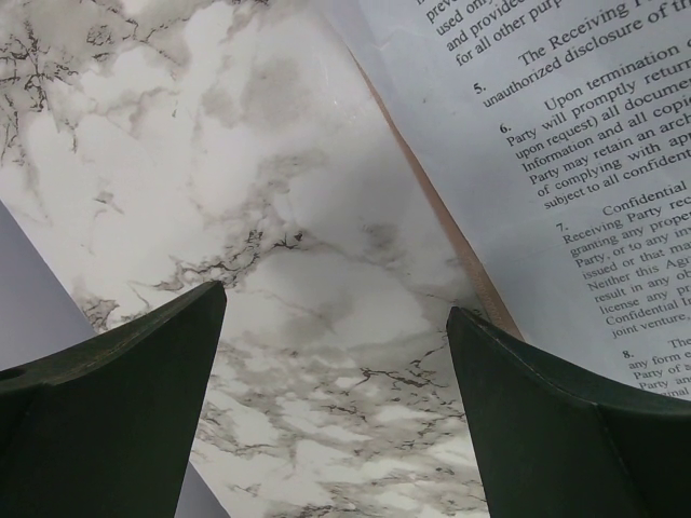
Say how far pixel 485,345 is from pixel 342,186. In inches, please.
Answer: Measured point to point, pixel 485,345 and pixel 342,186 are 3 inches apart.
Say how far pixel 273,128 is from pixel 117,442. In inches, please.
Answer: Measured point to point, pixel 273,128 and pixel 117,442 are 4 inches apart.
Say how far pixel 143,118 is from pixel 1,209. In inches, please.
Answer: Measured point to point, pixel 143,118 and pixel 1,209 are 6 inches apart.
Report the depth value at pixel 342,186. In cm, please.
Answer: From the viewpoint of this photo, pixel 342,186 is 15 centimetres away.
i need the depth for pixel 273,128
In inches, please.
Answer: Pixel 273,128 appears at a camera distance of 6 inches.
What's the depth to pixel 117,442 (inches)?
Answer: In camera coordinates, pixel 117,442 has a depth of 3 inches.
